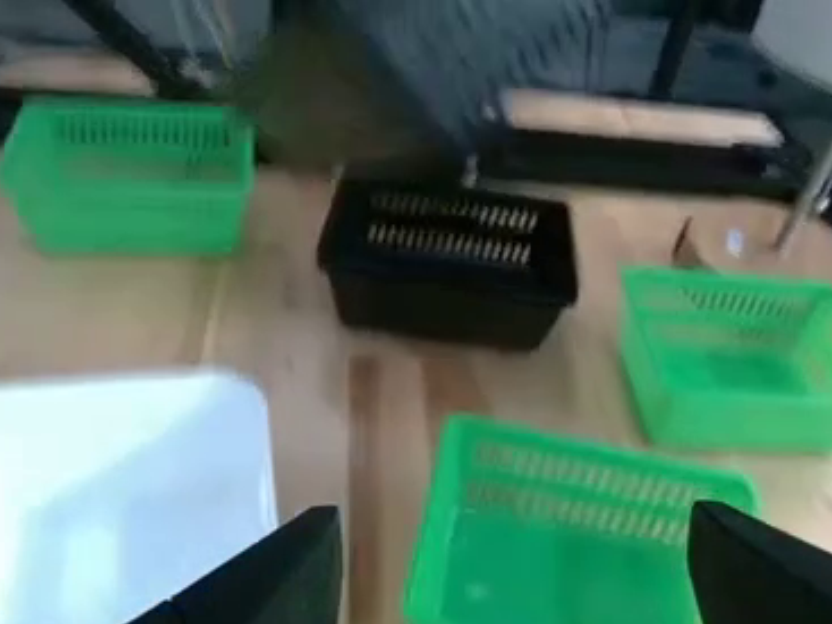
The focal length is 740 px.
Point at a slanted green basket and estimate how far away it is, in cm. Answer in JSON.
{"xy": [89, 191], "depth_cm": 44.7}
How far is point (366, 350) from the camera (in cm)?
45.6
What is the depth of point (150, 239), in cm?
48.1
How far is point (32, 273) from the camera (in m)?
0.464
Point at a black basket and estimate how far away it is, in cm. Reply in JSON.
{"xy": [477, 234], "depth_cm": 48.4}
